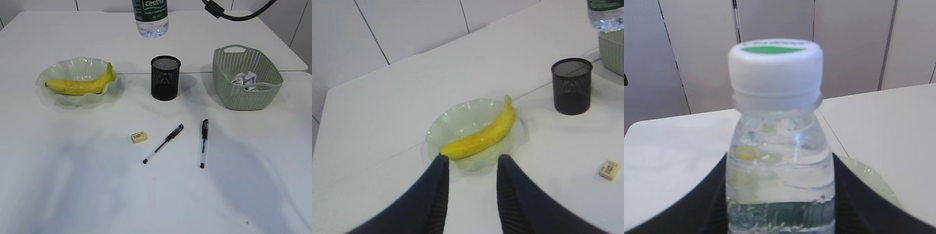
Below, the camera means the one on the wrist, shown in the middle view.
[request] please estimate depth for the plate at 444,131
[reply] 57.4 cm
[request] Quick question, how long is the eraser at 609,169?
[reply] 3.4 cm
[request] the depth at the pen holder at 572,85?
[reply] 50.5 cm
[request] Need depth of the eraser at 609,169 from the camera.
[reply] 41.7 cm
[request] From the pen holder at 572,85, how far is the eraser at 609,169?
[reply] 17.9 cm
